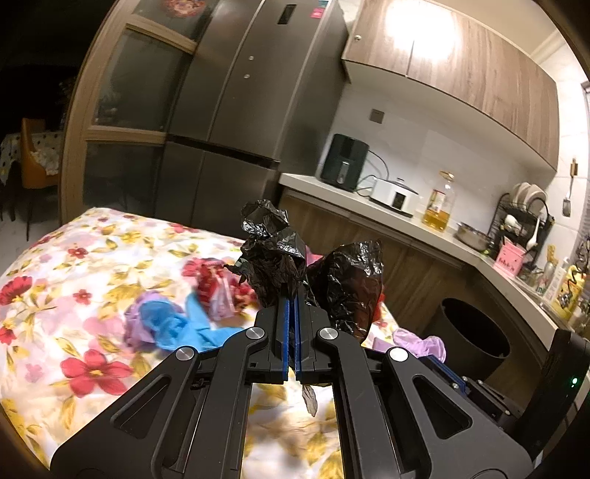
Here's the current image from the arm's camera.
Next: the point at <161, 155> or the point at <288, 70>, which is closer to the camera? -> the point at <288, 70>
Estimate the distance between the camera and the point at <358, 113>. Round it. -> 130 centimeters
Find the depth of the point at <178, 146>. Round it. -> 102 centimeters
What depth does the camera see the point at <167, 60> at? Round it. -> 83 centimeters
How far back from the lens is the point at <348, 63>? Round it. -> 97 centimeters
